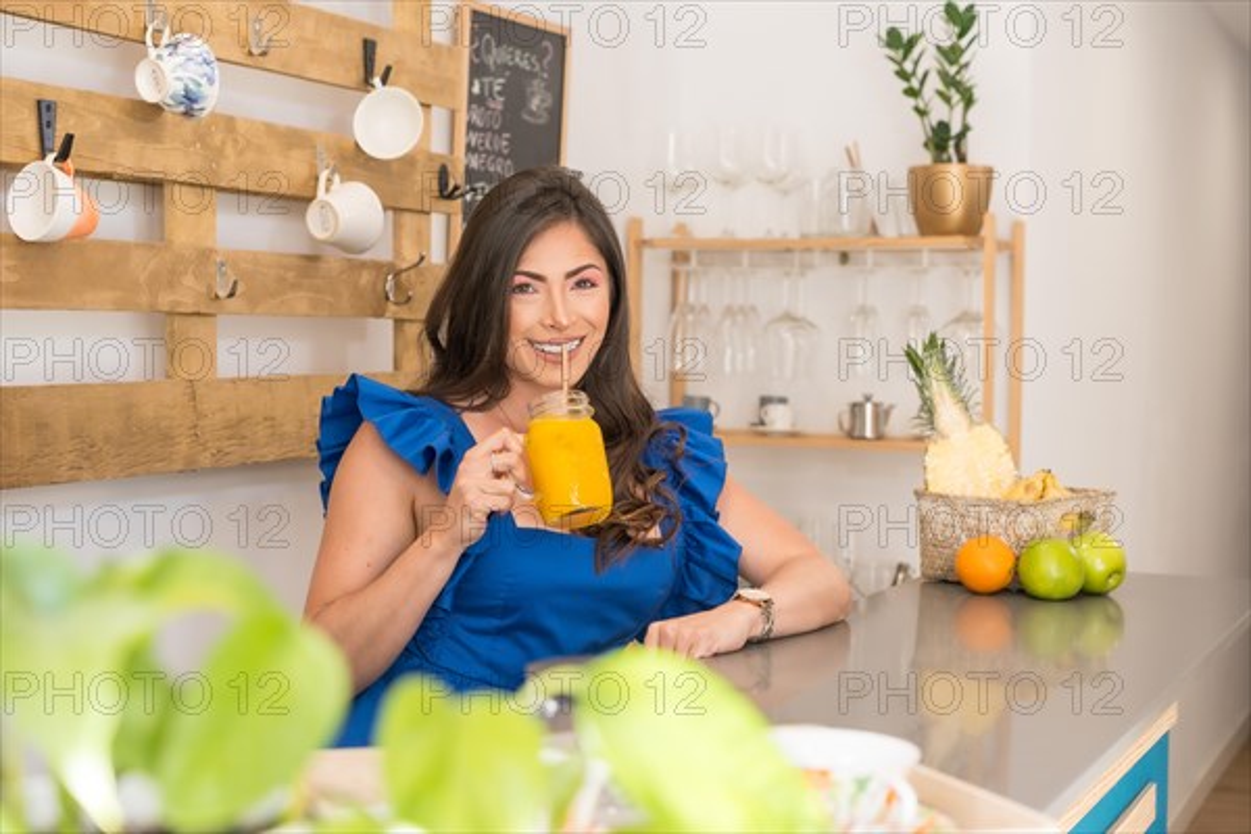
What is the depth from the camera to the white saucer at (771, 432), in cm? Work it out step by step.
Opposite edges: (749, 431), (798, 435)
Physical size across the line of sight ≈ 11.7 cm
Size in the image = √((798 - 749)² + (435 - 431)²) = 49 px
Focal length ≈ 1630 px
Distance from the camera = focal length × physical size / size in the image = 1630 × 11.7 / 49 = 389.2 cm
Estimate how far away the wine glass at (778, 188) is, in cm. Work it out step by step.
Opposite edges: (778, 126), (778, 235)
Physical size across the line of sight ≈ 25.3 cm
Size in the image = 235 - 126 = 109 px
Distance from the camera = focal length × physical size / size in the image = 1630 × 25.3 / 109 = 378.3 cm
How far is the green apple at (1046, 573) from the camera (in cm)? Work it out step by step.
Opposite edges: (1016, 569), (1084, 569)
Physical size across the line of sight ≈ 9.5 cm
Size in the image = 1084 - 1016 = 68 px
Distance from the camera = focal length × physical size / size in the image = 1630 × 9.5 / 68 = 227.7 cm
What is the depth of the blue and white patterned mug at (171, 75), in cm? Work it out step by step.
Opposite edges: (135, 66), (219, 90)
Physical size across the line of sight ≈ 13.9 cm
Size in the image = √((219 - 135)² + (90 - 66)²) = 87 px
Distance from the camera = focal length × physical size / size in the image = 1630 × 13.9 / 87 = 260.4 cm
